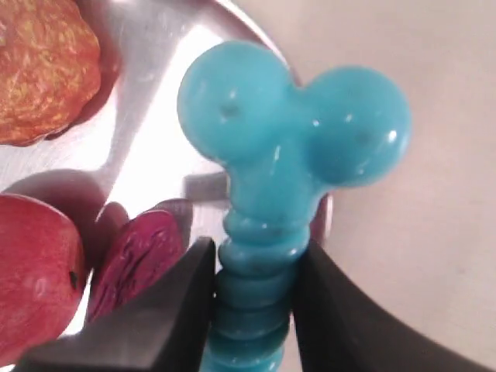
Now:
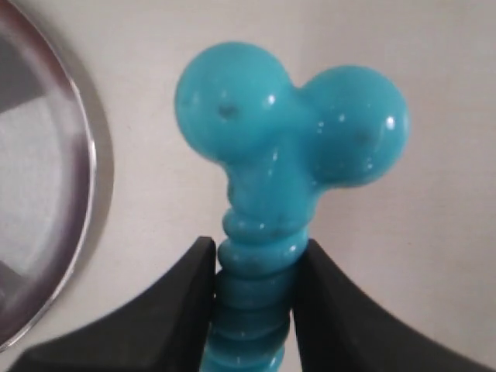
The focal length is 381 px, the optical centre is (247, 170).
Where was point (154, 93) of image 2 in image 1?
[384, 206]
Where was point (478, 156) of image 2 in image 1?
out of view
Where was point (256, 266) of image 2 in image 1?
moved
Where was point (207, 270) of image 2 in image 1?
on the gripper
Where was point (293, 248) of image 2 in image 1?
moved
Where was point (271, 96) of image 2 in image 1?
moved
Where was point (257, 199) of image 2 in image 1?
moved
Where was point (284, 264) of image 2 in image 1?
moved
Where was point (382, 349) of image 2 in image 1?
on the gripper
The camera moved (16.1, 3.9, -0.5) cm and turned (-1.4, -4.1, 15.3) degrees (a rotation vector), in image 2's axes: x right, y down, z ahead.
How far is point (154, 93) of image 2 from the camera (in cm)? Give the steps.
Same point in image 1: (384, 206)
Lens distortion: small
Corrected for the turn = (384, 206) rotated by (1.4, 4.1, -15.3) degrees = (419, 156)
Shift in x = 419 - 154 = 265 px
Pixels from centre = 419 - 247 = 172 px
Depth = (focal length * move right - pixels from centre * move ahead) / shift = (381 * 16.1 - 172 * (-0.5)) / 265 = (6134.1 - (-86)) / 265 = 6220.1 / 265 = 23.5 cm
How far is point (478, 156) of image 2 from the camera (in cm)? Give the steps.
Same point in image 1: out of view, so can't triangulate
Estimated depth: about 24.0 cm
